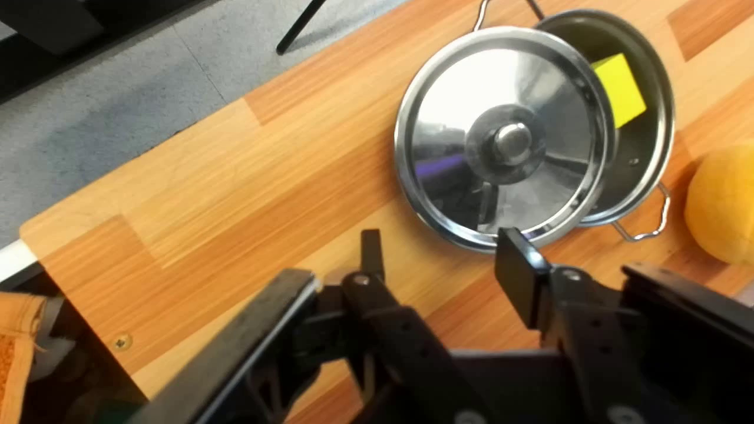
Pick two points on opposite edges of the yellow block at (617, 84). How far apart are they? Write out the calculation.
True size: about 3.2 cm
Edge pixels: (608, 57), (631, 120)
Size in the image = sqrt((631 - 608)^2 + (120 - 57)^2) = 67 px
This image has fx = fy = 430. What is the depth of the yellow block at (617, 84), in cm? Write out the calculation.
Depth = focal length * true size / size in the image = 430 * 3.2 / 67 = 20.5 cm
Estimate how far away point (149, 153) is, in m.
0.19
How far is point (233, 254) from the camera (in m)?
0.20
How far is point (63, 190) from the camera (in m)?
0.68
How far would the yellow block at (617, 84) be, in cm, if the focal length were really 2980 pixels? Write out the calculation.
Depth = focal length * true size / size in the image = 2980 * 3.2 / 67 = 142.3 cm
